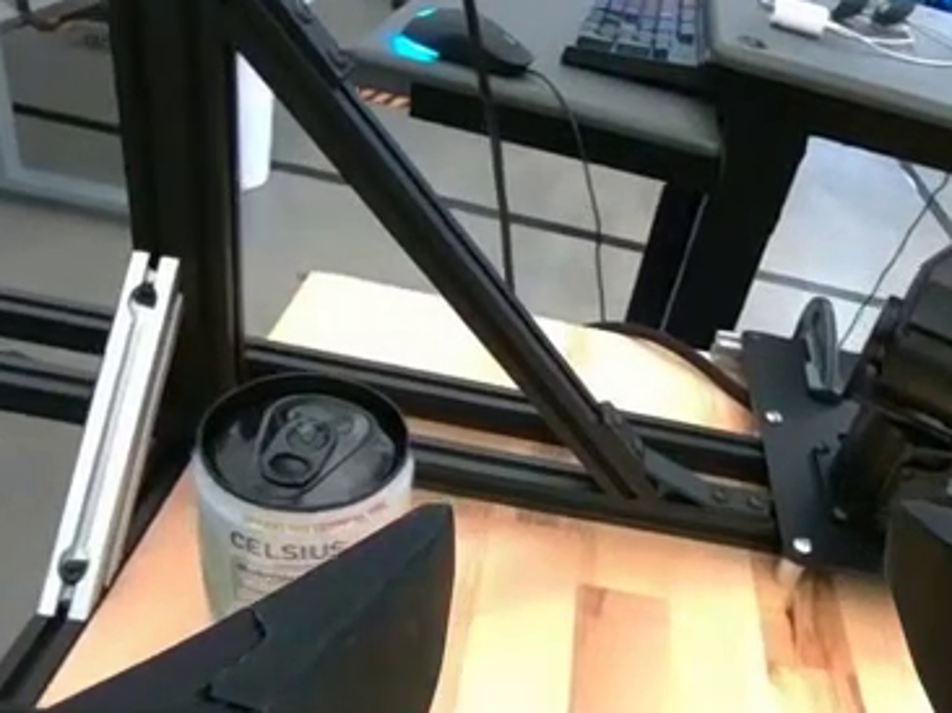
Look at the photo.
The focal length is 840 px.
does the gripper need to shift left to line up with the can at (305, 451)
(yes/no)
Yes
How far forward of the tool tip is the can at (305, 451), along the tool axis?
10.7 cm
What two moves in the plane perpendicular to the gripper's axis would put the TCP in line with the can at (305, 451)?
Left by 8.9 cm, then down by 3.9 cm
